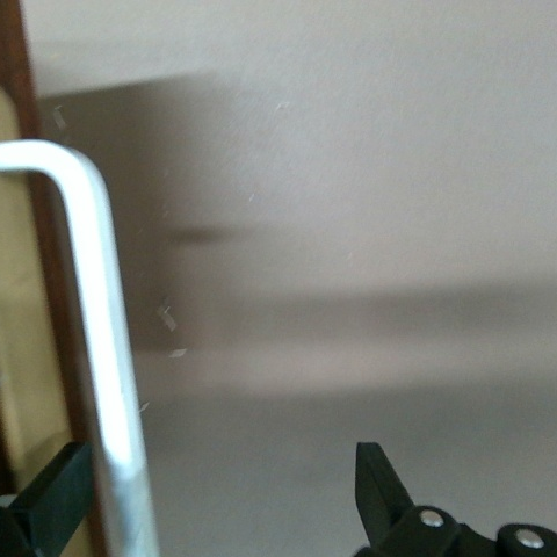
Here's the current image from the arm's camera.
What's the image-vertical offset of the white U-shaped bar handle located at (x=80, y=185) from the gripper's line in the wrist camera?
Up: 3.7 inches.

am i left of the white U-shaped bar handle located at (x=80, y=185)
True or false?
False.

